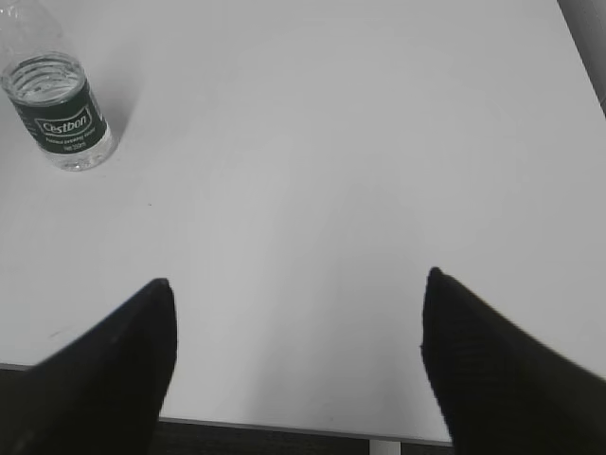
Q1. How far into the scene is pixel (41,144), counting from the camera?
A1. About 0.388 meters

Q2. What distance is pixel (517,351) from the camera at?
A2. About 0.083 meters

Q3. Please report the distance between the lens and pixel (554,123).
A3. About 0.472 meters

